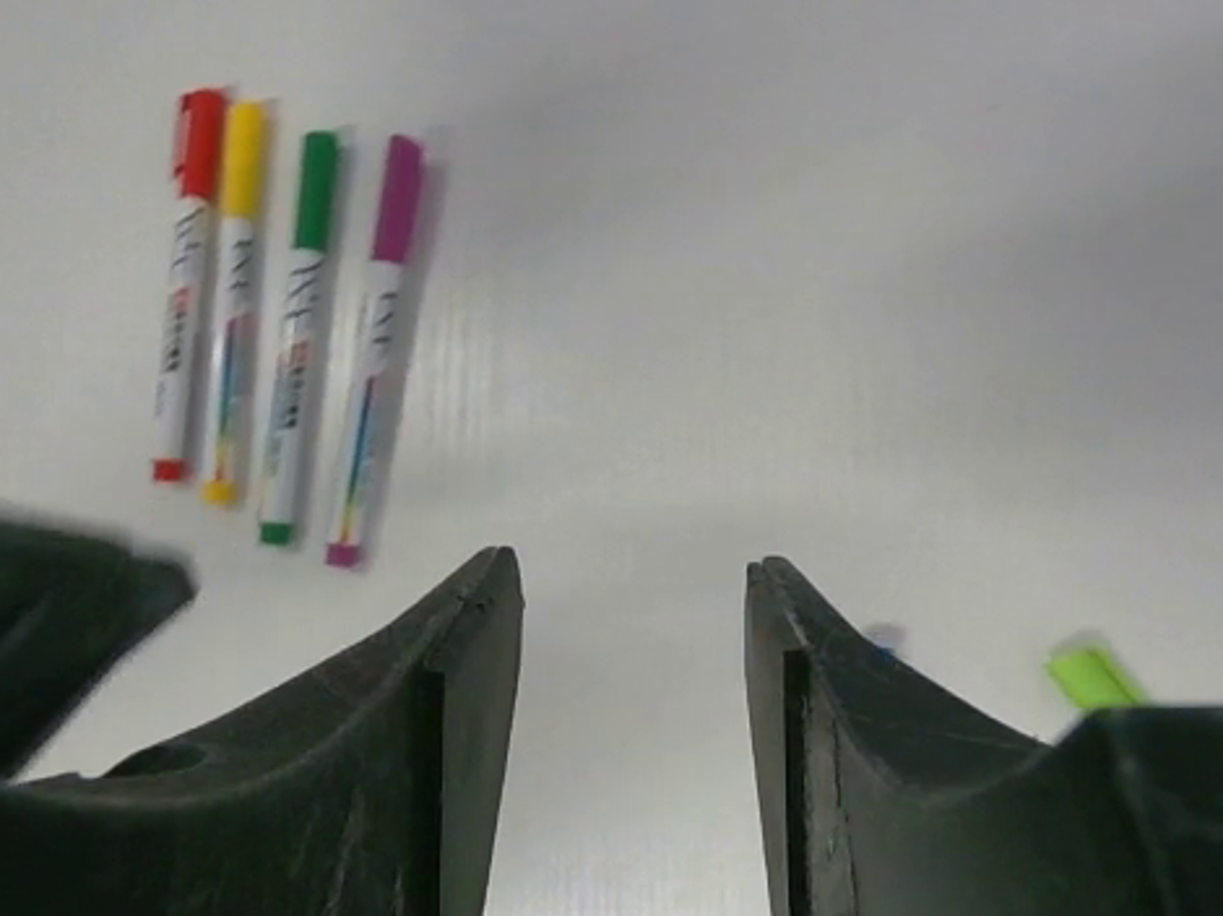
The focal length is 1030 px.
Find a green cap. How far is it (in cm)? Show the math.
Position in the image: (321, 147)
Edges: (312, 247), (322, 131)
Apparent span = sqrt((322 - 312)^2 + (247 - 131)^2) = 116 px
Physical span: about 4.0 cm
Distance = focal length * physical span / apparent span = 1030 * 4.0 / 116 = 35.5 cm
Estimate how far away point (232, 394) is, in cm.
34.9
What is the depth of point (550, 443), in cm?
31.8
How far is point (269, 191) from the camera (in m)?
0.359
